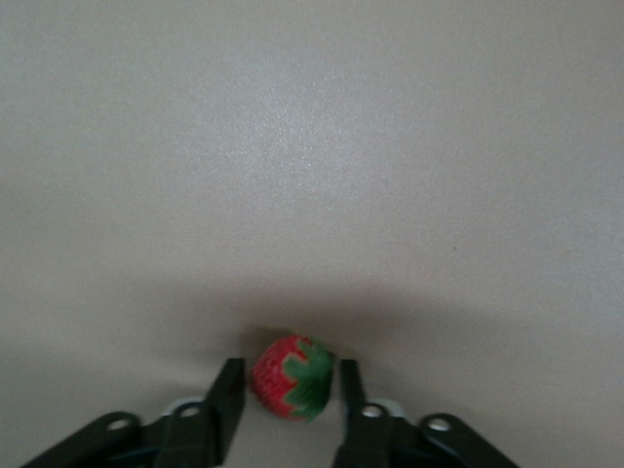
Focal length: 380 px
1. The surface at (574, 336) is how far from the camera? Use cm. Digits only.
15.8
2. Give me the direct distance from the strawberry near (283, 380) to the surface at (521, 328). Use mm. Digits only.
102
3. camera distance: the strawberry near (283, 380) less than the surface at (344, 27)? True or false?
True.
